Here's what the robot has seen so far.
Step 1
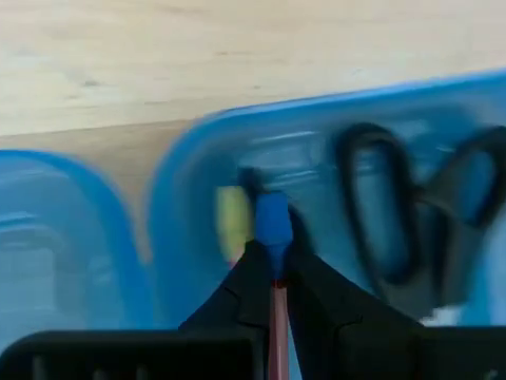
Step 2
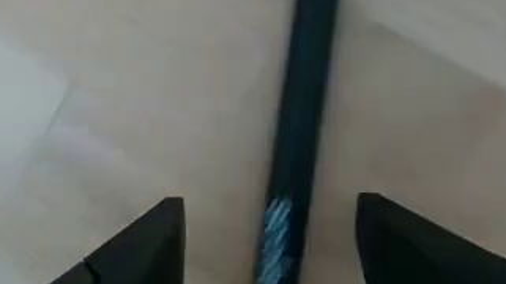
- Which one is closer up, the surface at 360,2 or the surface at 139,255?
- the surface at 139,255
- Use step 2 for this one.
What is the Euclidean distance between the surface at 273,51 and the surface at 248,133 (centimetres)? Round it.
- 2 cm
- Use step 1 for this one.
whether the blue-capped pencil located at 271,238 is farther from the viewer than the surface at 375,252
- no
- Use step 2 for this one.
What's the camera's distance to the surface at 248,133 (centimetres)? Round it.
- 12 cm
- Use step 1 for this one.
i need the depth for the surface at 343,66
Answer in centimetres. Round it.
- 12 cm
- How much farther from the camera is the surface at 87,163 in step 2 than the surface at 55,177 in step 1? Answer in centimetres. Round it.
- 2 cm
